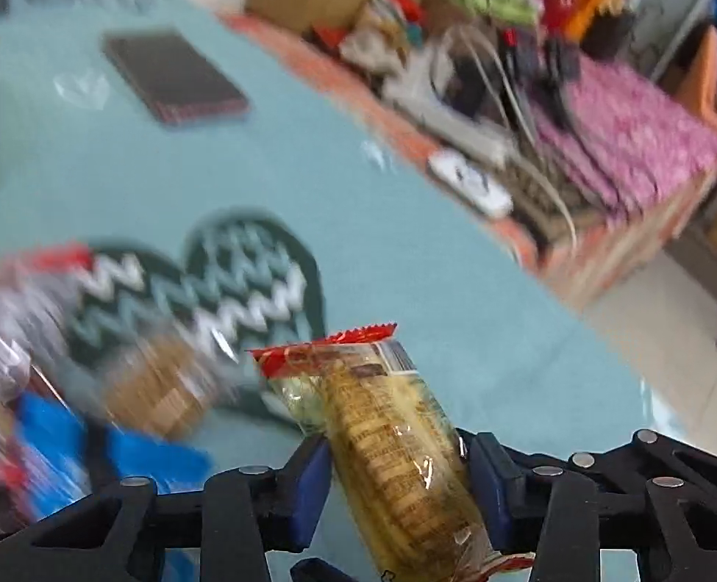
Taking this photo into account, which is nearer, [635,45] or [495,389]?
[495,389]

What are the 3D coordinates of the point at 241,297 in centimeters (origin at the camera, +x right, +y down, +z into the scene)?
(-5.8, 0.3, 26.6)

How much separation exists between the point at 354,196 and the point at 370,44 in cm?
48.5

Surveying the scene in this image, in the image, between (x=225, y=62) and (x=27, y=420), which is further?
(x=225, y=62)

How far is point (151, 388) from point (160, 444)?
0.080ft

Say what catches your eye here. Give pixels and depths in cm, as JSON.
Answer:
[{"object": "biscuit packet", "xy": [394, 447], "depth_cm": 13.3}, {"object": "teal table", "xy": [468, 315], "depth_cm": 31.5}]

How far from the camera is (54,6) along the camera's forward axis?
1.481ft

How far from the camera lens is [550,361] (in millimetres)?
312

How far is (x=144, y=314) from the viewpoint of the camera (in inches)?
9.39

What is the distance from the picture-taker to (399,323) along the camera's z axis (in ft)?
0.955

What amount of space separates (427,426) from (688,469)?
0.097 metres

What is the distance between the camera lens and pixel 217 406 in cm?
21.9

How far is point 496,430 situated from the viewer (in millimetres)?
260

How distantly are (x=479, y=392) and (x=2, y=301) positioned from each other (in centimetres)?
22.3

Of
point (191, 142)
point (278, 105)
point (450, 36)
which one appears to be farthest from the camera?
point (450, 36)

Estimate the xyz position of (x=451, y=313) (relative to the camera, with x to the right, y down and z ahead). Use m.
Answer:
(0.053, 0.013, 0.311)

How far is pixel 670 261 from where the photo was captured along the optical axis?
7.235ft

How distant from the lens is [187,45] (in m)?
0.433
